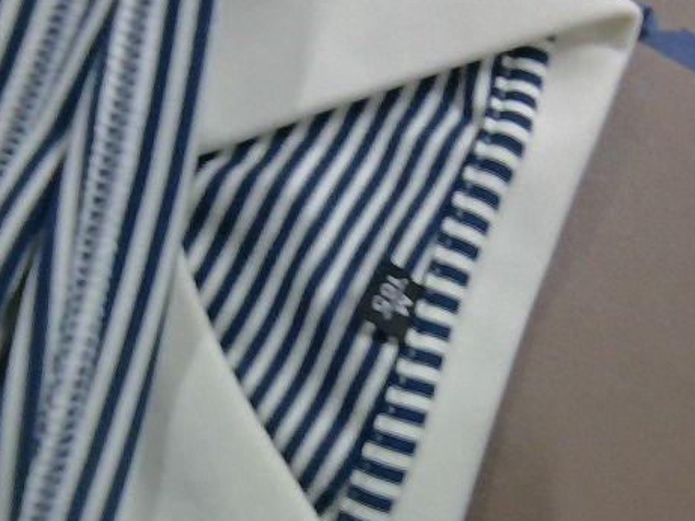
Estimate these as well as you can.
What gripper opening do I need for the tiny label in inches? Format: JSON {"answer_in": 0.5}
